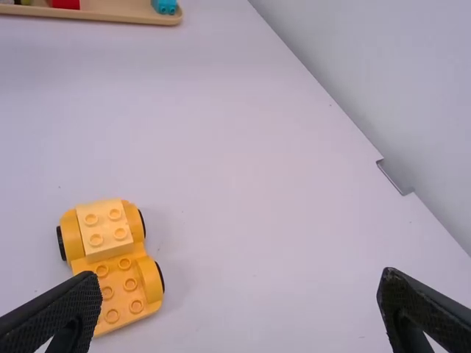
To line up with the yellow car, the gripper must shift left.
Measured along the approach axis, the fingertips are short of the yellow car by 9.1 centimetres.
